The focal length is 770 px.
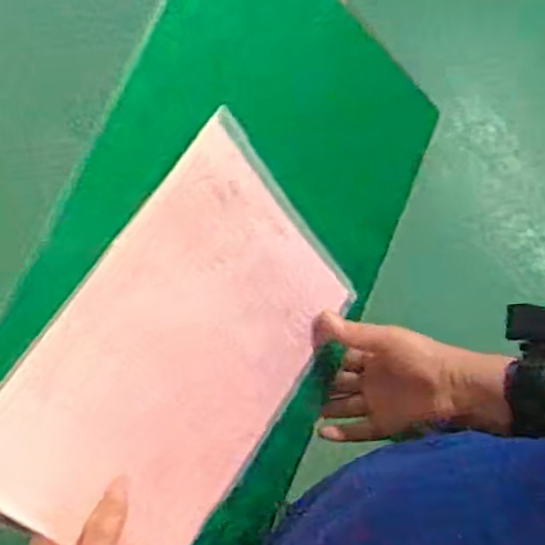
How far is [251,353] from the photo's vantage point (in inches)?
23.95

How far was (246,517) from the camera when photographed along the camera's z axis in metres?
0.588

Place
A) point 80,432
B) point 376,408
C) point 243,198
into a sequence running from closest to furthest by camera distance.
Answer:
point 80,432 → point 243,198 → point 376,408

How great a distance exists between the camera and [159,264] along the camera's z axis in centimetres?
54.1

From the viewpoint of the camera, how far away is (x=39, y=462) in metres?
0.502

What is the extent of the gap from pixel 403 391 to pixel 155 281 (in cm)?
22.8

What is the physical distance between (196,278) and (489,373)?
23.1cm

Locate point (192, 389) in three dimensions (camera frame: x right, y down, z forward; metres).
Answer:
(-0.061, 0.089, 0.581)

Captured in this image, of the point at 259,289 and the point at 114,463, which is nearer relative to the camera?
the point at 114,463

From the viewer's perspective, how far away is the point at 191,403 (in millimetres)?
582

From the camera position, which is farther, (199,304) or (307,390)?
(307,390)

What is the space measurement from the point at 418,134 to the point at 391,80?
6.3 centimetres

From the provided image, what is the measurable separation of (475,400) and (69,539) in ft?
1.033

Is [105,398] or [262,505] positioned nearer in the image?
[105,398]

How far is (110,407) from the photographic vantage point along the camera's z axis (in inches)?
21.33

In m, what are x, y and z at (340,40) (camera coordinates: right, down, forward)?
(0.055, -0.189, 0.638)

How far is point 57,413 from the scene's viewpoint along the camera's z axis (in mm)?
511

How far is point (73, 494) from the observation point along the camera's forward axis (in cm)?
52.3

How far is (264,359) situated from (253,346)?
0.056ft

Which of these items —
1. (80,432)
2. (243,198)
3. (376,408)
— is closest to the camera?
(80,432)

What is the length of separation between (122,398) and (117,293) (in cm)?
7.9

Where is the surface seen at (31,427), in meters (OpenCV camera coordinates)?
(-0.158, 0.102, 0.496)

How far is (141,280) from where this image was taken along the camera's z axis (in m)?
0.534
